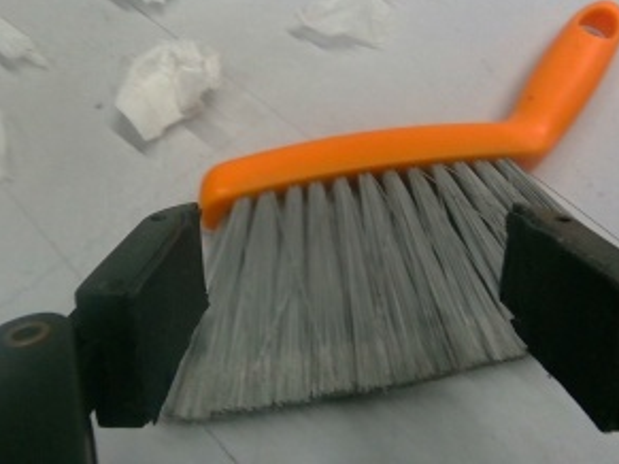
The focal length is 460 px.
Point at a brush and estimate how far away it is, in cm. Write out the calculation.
Position in the image: (354, 218)
Opposite edges: (359, 134), (460, 369)
Size in the image = √((460 − 359)² + (369 − 134)²) = 256 px
Physical size ≈ 7.7 cm
Distance from the camera = focal length × physical size / size in the image = 460 × 7.7 / 256 = 13.8 cm
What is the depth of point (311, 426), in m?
0.121
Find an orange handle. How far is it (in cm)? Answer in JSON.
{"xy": [520, 139], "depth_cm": 15.7}
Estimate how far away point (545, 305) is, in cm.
8.2
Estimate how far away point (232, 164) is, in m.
0.150
